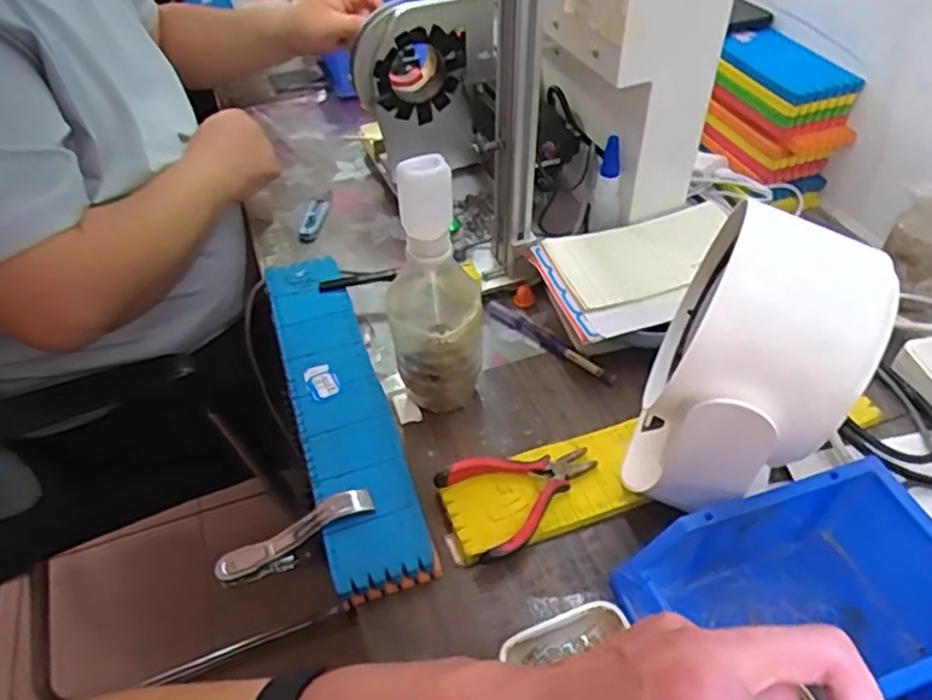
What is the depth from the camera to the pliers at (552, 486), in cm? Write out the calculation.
Edge pixels: (434, 480), (596, 461)
Real size across the view ≈ 12.0 cm
Size in the image = sqrt((596 - 434)^2 + (480 - 461)^2) = 163 px
Focal length ≈ 690 px
Distance from the camera = focal length * real size / size in the image = 690 * 12.0 / 163 = 50.8 cm
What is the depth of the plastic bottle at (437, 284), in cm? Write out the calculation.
Edge pixels: (416, 156), (449, 412)
Real size across the view ≈ 19.3 cm
Size in the image = sqrt((449 - 416)^2 + (412 - 156)^2) = 258 px
Distance from the camera = focal length * real size / size in the image = 690 * 19.3 / 258 = 51.6 cm
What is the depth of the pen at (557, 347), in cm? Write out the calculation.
Edge pixels: (485, 303), (614, 379)
Real size across the view ≈ 13.9 cm
Size in the image = sqrt((614 - 485)^2 + (379 - 303)^2) = 150 px
Distance from the camera = focal length * real size / size in the image = 690 * 13.9 / 150 = 63.9 cm
